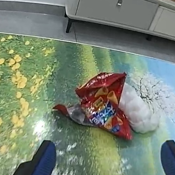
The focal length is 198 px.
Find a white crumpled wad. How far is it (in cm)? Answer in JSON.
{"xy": [139, 111], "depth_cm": 24.0}
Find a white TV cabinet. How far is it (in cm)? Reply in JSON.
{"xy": [144, 13], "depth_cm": 136.5}
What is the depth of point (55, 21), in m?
1.425
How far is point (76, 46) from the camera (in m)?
0.361
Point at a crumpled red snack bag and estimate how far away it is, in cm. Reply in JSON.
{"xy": [103, 104], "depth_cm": 23.5}
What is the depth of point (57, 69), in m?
0.297
